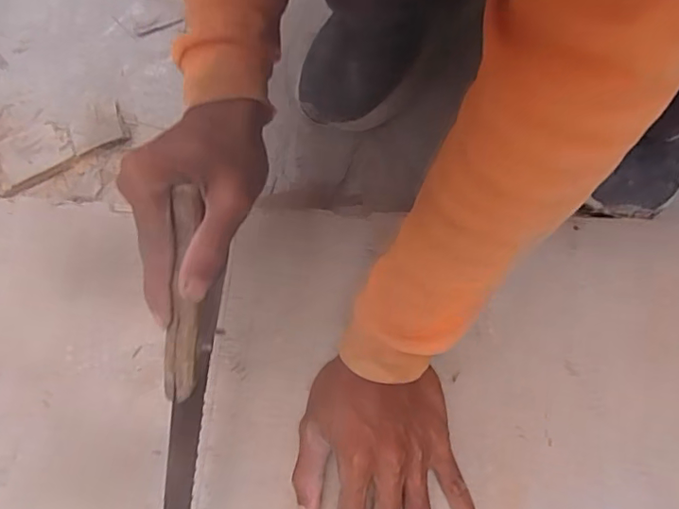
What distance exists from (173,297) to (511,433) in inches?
10.20

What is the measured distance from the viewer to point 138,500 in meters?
0.379

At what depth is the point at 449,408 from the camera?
399mm

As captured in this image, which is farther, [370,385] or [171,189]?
[370,385]

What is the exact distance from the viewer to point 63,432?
0.400 meters

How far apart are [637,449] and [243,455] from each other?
0.284m

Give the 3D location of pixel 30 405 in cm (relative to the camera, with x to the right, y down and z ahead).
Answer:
(-23.7, 11.6, 40.7)

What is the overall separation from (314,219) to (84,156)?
0.894ft

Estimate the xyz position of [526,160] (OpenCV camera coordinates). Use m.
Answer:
(0.079, -0.040, 0.230)

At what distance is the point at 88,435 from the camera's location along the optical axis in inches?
15.73

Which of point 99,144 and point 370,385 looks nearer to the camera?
point 370,385

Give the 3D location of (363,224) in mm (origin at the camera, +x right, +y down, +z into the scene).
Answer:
(20, -27, 470)

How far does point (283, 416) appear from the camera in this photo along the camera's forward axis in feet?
1.334

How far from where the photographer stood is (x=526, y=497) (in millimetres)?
378

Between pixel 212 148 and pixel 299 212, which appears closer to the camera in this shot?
pixel 212 148

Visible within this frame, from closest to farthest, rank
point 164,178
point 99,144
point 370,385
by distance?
point 164,178
point 370,385
point 99,144

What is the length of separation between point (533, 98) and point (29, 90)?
1.959 ft

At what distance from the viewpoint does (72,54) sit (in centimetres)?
62.6

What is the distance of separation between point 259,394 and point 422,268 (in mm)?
181

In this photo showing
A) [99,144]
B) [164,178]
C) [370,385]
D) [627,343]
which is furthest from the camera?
[99,144]

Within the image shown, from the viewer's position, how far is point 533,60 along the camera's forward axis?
0.211 metres

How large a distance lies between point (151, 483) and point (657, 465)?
361mm

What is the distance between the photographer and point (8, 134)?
1.875 feet
